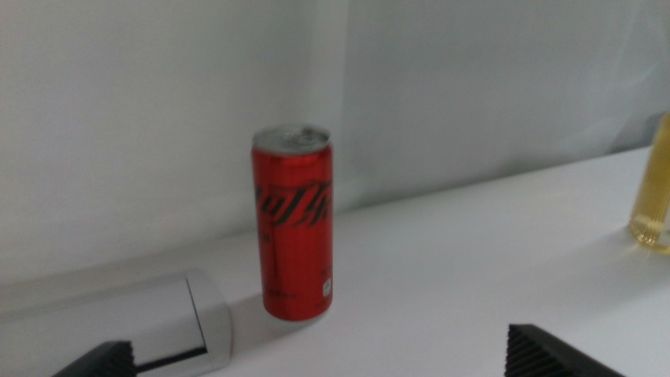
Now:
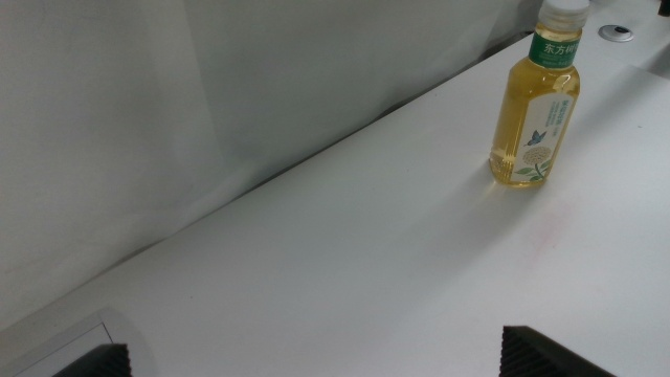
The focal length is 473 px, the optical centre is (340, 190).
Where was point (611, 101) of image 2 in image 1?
out of view
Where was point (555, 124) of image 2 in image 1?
out of view
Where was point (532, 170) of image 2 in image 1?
out of view
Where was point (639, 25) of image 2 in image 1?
out of view
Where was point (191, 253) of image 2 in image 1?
hidden
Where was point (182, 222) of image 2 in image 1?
hidden
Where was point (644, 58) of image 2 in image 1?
out of view
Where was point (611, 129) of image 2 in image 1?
out of view
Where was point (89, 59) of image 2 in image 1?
out of view
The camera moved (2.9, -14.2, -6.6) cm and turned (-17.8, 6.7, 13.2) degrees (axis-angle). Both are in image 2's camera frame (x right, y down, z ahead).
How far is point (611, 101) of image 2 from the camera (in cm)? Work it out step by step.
Match in image 1: out of view, so can't triangulate
Estimated depth: about 56.7 cm
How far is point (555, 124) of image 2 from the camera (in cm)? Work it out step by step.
Match in image 1: out of view, so can't triangulate
Estimated depth: about 46.2 cm
